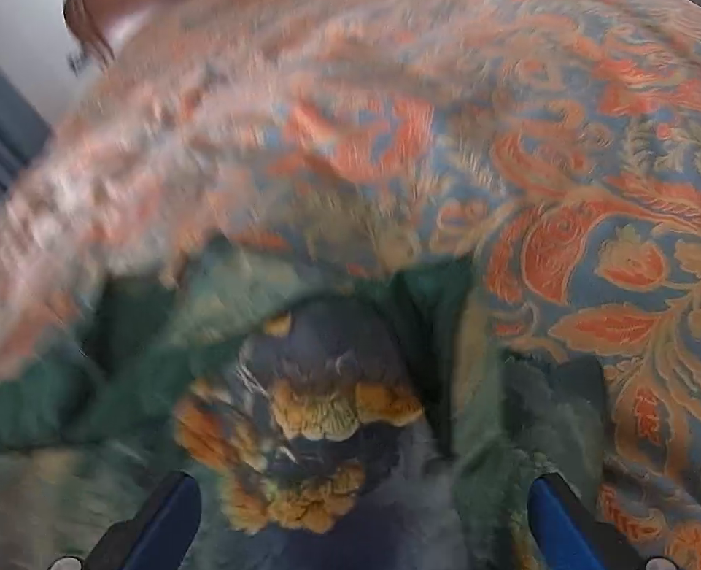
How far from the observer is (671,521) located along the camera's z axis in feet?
0.380

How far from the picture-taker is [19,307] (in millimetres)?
460

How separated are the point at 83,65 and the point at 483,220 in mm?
2235

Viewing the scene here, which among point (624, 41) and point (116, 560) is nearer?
point (116, 560)

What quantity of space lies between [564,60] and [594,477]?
345mm

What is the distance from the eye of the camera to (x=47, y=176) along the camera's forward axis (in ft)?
2.967

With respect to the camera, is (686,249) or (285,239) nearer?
(686,249)

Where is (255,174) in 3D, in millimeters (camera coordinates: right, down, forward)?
(-80, -95, 367)

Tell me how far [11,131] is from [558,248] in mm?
2482

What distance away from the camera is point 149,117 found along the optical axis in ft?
2.431

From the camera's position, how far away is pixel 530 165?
25.0 cm

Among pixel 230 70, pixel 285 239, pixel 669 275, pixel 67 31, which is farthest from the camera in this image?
pixel 67 31

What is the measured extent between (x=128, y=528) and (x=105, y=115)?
125.2cm

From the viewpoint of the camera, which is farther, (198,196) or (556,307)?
(198,196)

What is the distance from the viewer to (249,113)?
482 mm

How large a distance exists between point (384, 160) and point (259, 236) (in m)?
0.100

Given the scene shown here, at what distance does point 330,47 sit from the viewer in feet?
1.902

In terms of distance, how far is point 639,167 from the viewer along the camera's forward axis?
0.218 metres

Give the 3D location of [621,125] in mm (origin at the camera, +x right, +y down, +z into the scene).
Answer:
(177, -113, 245)

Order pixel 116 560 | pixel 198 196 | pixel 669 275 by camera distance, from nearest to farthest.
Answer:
pixel 116 560 → pixel 669 275 → pixel 198 196

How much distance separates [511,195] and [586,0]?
395mm

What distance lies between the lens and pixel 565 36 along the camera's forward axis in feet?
1.149

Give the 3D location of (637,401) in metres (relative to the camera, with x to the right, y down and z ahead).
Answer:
(0.118, 0.044, 0.151)
